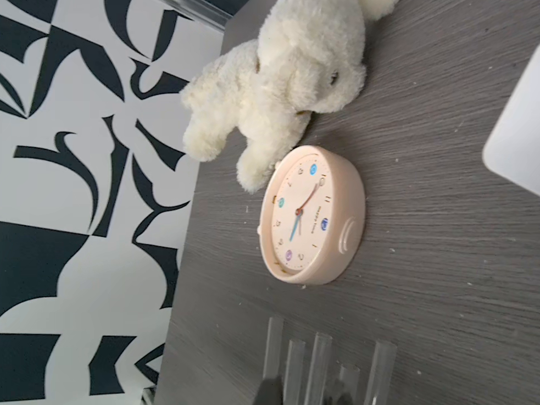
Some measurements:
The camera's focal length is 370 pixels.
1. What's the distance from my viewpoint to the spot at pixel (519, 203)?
about 8.1 inches
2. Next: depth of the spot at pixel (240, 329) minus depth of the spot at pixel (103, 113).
about -9.4 inches
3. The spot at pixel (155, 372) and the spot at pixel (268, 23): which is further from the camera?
the spot at pixel (155, 372)
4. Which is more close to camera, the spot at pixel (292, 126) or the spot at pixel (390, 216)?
the spot at pixel (390, 216)
